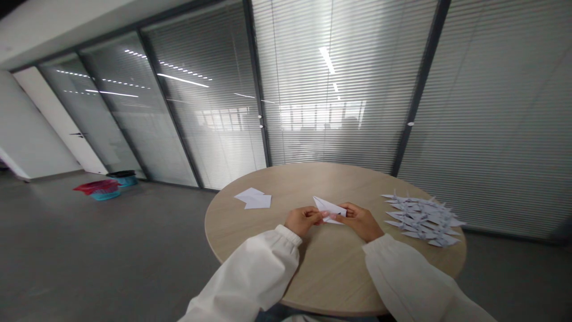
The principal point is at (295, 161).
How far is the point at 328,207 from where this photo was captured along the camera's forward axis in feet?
1.141

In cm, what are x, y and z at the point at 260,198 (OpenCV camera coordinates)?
(-13.7, 18.8, 55.4)

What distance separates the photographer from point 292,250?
0.896 feet

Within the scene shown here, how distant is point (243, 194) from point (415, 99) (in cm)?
123.1

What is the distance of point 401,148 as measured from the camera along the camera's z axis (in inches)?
40.55

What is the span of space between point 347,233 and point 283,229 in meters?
0.187

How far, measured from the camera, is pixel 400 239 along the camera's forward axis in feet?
1.178

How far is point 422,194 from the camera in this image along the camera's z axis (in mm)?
529

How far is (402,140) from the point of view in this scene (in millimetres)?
1003

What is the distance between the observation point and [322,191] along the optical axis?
60.4 centimetres

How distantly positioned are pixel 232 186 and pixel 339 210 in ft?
1.626

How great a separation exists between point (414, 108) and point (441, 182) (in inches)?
29.02

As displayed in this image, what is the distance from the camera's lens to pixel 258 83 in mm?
1135

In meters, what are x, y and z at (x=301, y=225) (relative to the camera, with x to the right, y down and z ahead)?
(0.011, 0.185, 0.312)

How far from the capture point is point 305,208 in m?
0.349

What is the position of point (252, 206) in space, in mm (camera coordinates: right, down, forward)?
(-153, 209, 497)

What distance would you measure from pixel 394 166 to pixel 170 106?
232.0 cm
